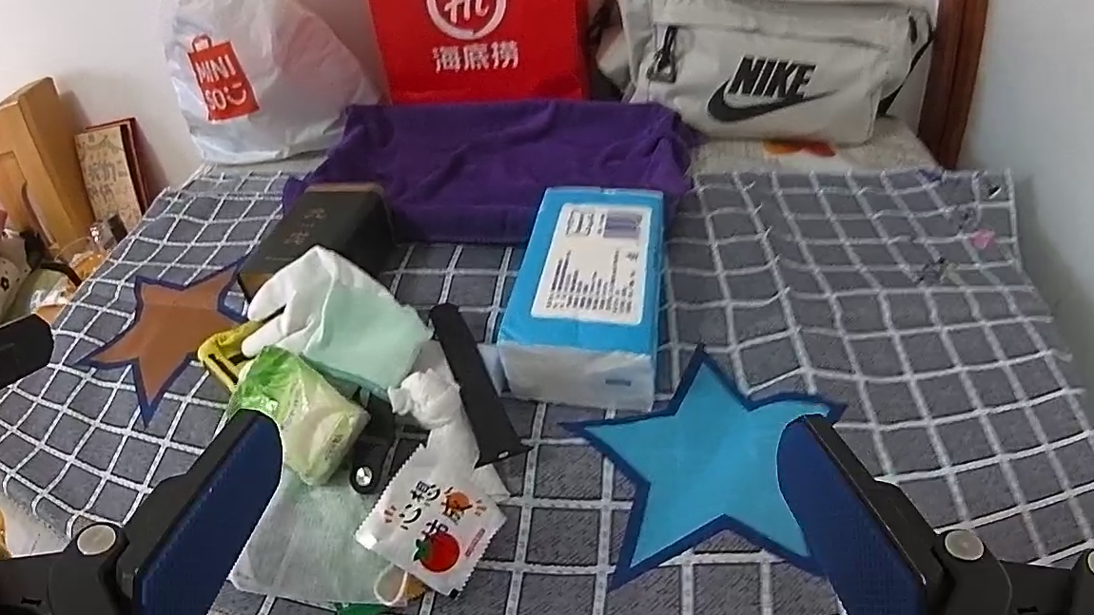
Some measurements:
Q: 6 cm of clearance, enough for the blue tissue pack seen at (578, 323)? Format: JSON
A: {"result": false}
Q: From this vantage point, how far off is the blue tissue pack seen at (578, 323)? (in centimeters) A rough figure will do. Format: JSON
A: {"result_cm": 33}
